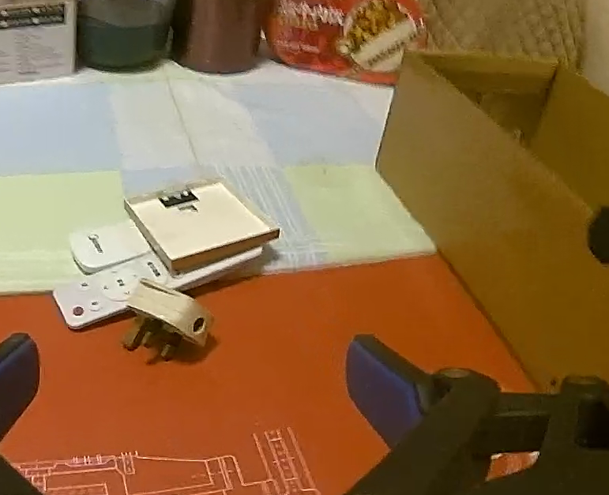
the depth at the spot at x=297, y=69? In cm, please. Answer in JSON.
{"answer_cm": 73}
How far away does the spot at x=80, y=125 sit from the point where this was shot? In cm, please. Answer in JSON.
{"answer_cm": 53}
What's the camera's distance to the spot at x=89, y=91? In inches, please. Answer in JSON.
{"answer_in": 23}
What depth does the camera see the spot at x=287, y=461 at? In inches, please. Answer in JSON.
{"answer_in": 12}
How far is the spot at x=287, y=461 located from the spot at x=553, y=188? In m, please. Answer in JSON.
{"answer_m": 0.23}
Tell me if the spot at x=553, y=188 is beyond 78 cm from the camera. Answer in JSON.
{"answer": false}
